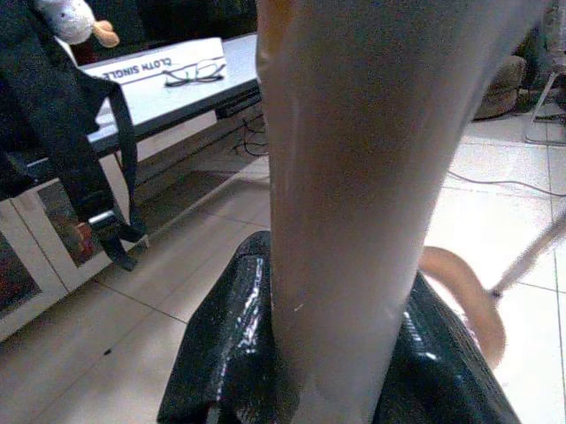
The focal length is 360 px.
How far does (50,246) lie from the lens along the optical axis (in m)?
1.142

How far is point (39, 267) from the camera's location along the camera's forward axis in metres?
1.126

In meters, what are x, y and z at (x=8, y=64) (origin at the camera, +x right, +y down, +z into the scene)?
(-0.268, -0.143, 0.345)

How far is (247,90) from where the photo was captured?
698mm

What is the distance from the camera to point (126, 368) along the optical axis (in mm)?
919

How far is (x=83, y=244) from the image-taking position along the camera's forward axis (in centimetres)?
122.8

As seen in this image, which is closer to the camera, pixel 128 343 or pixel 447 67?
pixel 447 67

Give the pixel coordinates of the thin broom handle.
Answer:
(531, 254)

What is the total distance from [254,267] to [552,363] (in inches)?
38.86

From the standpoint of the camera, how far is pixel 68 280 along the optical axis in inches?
47.14

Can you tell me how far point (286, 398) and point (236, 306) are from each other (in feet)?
0.061

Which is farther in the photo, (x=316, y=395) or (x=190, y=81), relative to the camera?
(x=190, y=81)

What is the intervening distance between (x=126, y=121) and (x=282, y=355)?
0.511 metres

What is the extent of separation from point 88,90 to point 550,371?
1.022 metres

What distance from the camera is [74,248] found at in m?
1.213

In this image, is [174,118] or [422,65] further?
[174,118]

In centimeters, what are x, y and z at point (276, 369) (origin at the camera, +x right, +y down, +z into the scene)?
(-0.2, 2.6, 5.9)

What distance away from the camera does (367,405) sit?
0.202 feet
